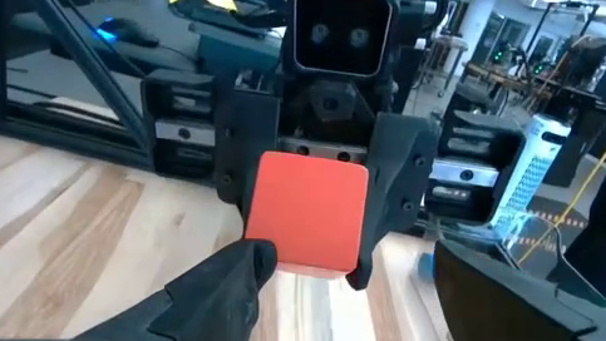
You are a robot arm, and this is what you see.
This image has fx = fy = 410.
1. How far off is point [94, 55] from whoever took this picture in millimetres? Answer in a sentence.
It's about 492 mm away.
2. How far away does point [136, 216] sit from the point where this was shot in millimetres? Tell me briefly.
456 mm or so.
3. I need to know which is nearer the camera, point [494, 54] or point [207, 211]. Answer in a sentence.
Point [207, 211] is closest.
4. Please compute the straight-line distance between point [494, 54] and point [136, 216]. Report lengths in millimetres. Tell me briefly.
Just about 5243 mm.
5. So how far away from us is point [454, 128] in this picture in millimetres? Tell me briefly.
Approximately 191 mm.
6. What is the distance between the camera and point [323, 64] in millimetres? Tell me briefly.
About 198 mm from the camera.
